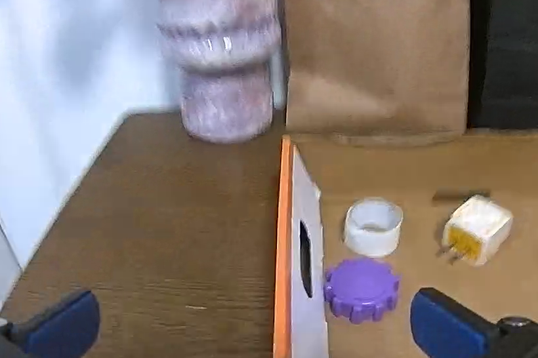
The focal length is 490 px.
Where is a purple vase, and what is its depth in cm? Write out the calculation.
Position in the image: (220, 29)
Edge pixels: (162, 40), (279, 25)
Span in pixels = √((279 − 162)² + (40 − 25)²) = 118 px
Physical span ≈ 12.2 cm
Distance = focal length × physical span / span in pixels = 490 × 12.2 / 118 = 50.7 cm
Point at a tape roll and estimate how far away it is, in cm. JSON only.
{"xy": [374, 221], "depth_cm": 39.1}
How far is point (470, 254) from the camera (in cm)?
35.1
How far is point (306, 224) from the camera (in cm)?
36.0
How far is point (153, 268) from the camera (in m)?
0.389
